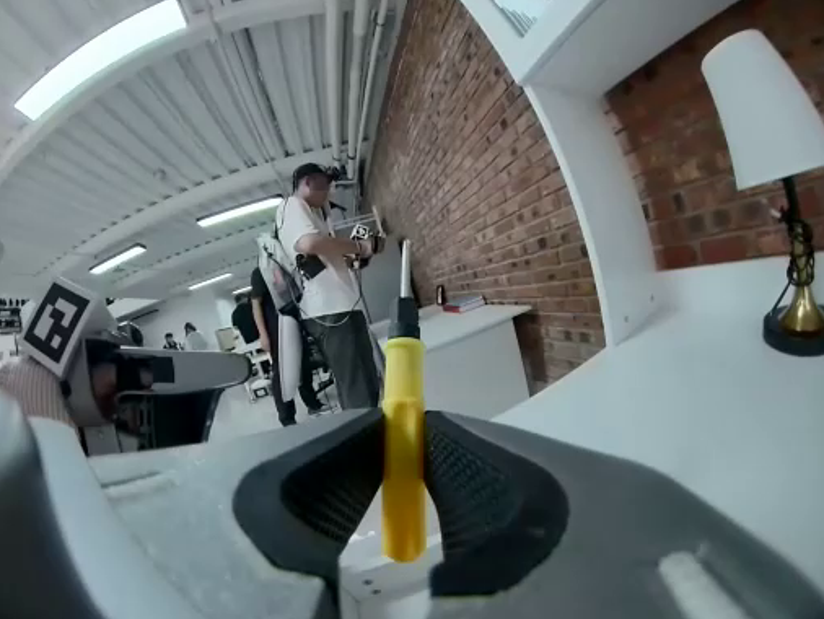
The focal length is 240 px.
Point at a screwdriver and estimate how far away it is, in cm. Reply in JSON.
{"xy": [403, 435], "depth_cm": 9.9}
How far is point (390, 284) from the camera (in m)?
2.38
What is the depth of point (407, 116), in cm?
146.9
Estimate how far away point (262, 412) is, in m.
2.51
